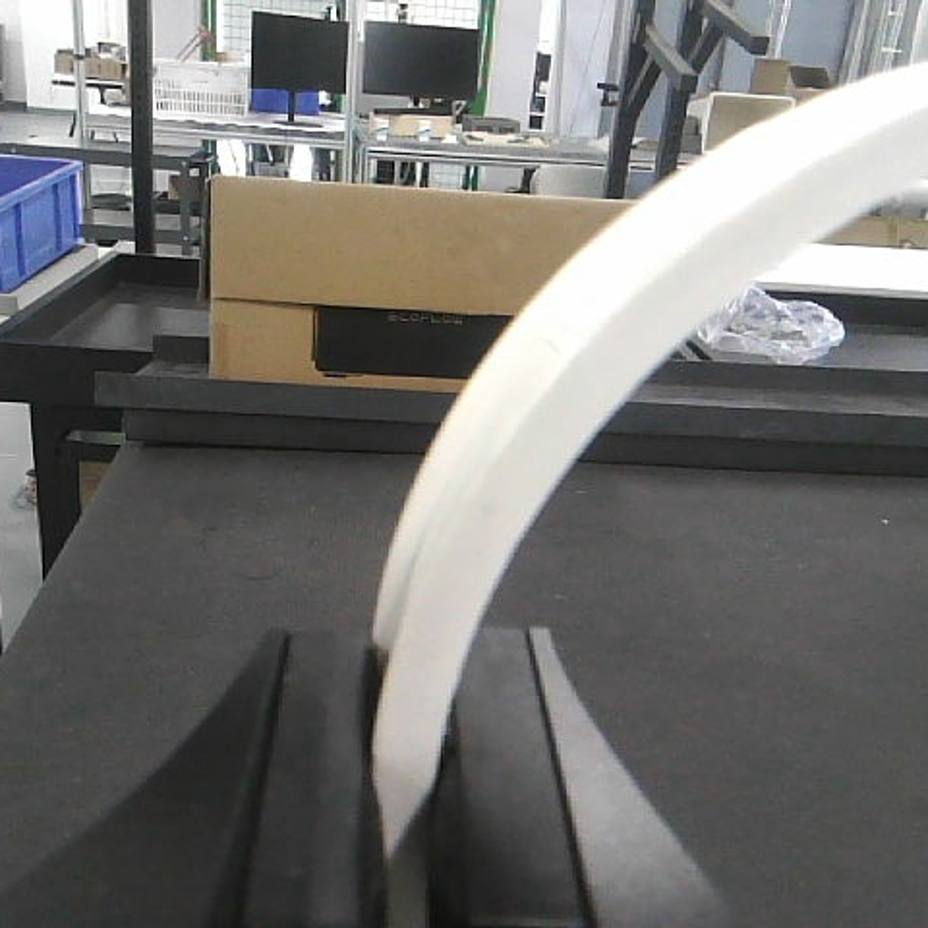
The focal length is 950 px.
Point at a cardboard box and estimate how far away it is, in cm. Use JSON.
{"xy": [347, 285], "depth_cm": 99.2}
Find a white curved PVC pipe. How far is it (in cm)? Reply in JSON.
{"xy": [807, 169], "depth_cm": 7.8}
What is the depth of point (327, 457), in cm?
102.6
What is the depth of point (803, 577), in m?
0.86
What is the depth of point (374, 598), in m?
0.78
